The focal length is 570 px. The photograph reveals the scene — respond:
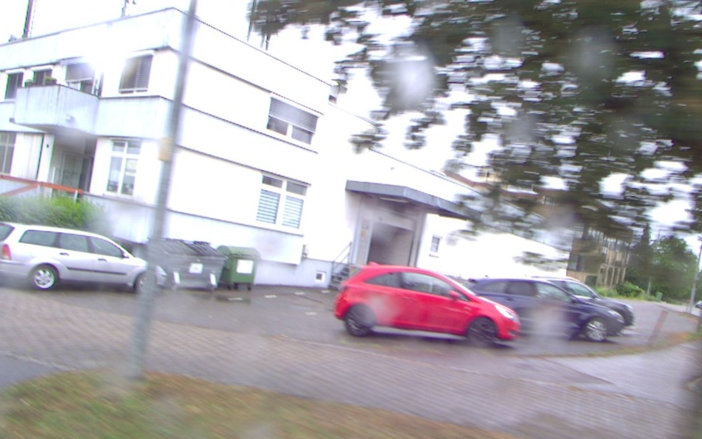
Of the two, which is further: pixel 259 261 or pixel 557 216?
pixel 259 261

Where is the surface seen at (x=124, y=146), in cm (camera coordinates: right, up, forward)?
(-831, 252, 2214)

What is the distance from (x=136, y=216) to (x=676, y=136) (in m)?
17.6

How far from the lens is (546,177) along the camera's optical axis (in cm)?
462

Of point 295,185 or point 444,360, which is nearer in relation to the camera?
point 444,360

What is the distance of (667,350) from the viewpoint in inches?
500

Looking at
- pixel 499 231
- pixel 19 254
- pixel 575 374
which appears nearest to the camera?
pixel 499 231

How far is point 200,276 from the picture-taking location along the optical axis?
18514mm

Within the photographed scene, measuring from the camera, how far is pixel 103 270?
15.1 meters

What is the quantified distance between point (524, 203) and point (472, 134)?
2.93ft

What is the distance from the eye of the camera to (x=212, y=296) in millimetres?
17733

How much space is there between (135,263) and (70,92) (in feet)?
27.2

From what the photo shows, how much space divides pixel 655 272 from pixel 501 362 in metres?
5.04

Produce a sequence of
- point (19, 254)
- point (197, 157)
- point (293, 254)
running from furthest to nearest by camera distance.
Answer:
point (293, 254), point (197, 157), point (19, 254)

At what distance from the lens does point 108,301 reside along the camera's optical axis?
13.4m

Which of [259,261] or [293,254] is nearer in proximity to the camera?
[259,261]

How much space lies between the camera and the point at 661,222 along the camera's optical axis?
448cm

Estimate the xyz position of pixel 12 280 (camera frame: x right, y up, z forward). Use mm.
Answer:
(-8349, -1502, 14787)

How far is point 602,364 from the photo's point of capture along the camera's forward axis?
10138 millimetres

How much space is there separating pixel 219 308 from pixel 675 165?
41.5 feet

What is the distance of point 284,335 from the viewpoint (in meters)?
10.6

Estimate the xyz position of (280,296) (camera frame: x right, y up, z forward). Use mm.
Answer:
(-2408, -2597, 19936)

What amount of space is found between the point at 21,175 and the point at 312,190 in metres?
12.8
